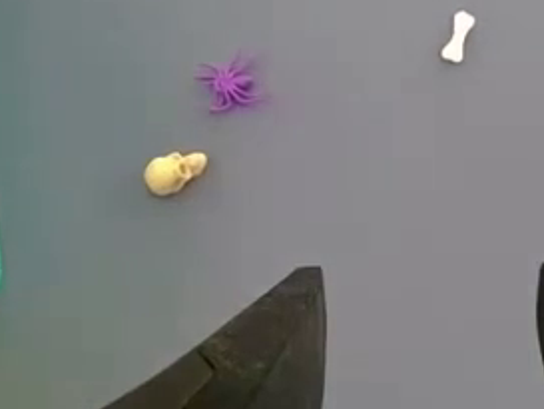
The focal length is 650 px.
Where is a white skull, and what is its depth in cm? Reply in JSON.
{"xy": [174, 172], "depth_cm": 25.7}
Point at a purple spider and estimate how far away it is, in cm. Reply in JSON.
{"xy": [228, 82], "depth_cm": 27.9}
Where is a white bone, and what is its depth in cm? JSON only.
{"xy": [459, 36], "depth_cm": 29.4}
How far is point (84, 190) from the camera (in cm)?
26.4
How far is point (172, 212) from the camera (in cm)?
26.4
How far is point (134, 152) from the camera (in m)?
0.271
